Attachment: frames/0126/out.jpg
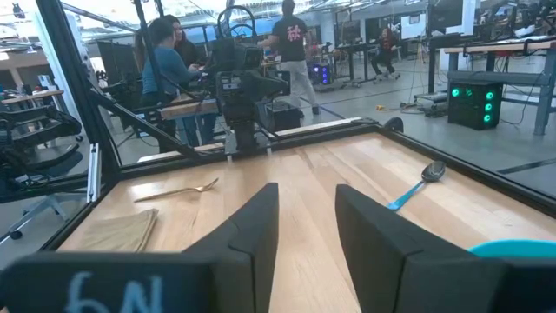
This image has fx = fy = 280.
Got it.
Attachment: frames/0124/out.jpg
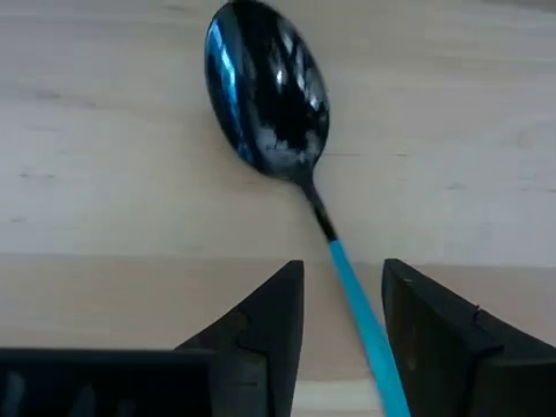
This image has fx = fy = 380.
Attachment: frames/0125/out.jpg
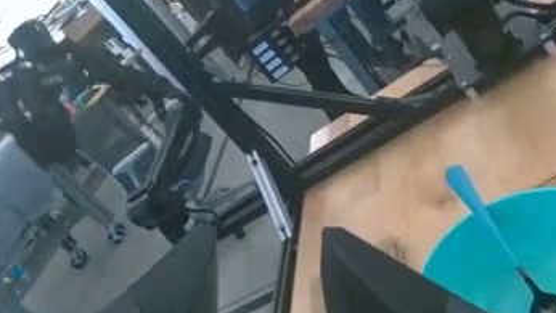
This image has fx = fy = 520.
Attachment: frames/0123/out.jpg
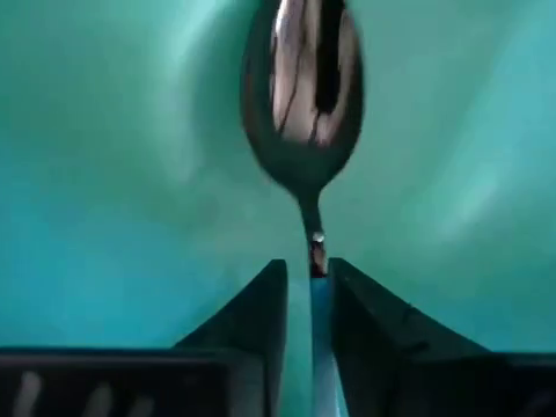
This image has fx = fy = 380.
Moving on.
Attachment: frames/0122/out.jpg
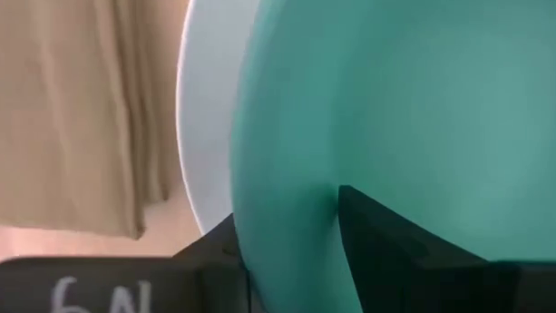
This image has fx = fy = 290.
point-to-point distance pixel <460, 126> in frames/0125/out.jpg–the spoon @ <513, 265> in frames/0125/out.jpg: 0.31 metres.
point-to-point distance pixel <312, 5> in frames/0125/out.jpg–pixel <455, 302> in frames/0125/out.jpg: 2.08 metres.
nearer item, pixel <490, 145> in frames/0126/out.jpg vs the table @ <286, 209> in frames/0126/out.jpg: The table @ <286, 209> in frames/0126/out.jpg.
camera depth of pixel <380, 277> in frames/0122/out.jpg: 0.07 metres.
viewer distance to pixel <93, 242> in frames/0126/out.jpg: 0.45 metres.
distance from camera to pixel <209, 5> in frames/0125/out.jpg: 2.44 metres.
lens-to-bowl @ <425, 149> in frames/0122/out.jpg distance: 0.11 metres.
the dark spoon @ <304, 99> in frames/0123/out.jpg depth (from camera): 0.09 metres.
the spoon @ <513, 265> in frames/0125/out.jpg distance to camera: 0.45 metres.
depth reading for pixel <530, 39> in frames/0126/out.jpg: 1.99 metres.
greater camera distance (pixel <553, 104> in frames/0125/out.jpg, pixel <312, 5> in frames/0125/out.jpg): Pixel <312, 5> in frames/0125/out.jpg.
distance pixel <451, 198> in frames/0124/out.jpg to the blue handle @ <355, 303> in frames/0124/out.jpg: 0.05 metres.
